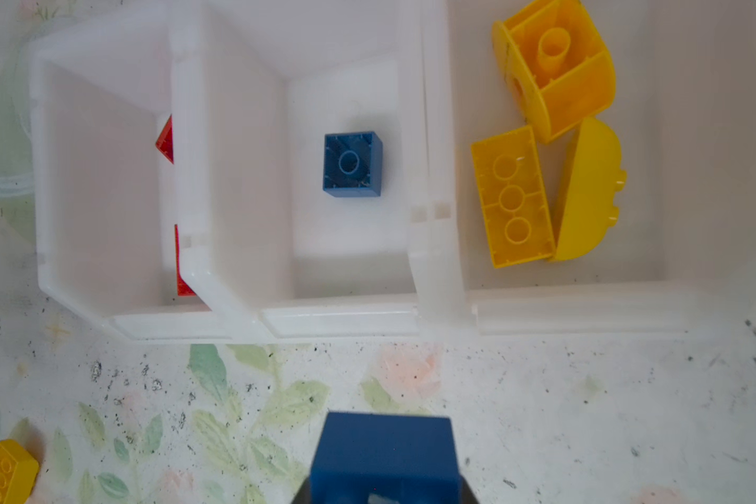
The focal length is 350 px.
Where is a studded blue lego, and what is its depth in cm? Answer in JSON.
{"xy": [385, 476], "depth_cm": 7.3}
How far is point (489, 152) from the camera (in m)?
0.186
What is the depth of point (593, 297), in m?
0.157
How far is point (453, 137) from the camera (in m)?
0.139
